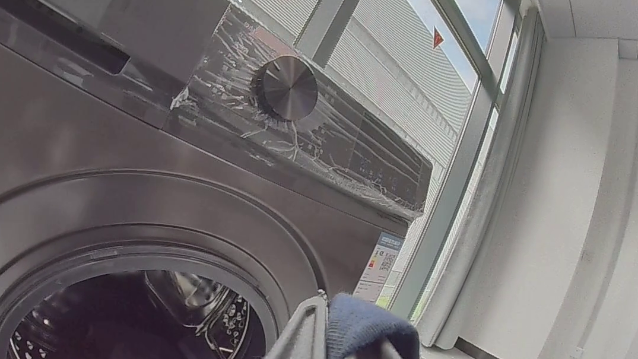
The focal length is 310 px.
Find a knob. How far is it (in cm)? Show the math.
Position in the image: (288, 89)
Edge pixels: (262, 66), (311, 115)
Apparent size = √((311 - 262)² + (115 - 66)²) = 69 px
Real size ≈ 6.3 cm
Distance = focal length · real size / apparent size = 310 · 6.3 / 69 = 28.3 cm
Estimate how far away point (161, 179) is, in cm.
22.9
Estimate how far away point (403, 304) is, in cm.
192.3
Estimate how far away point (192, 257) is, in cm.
25.4
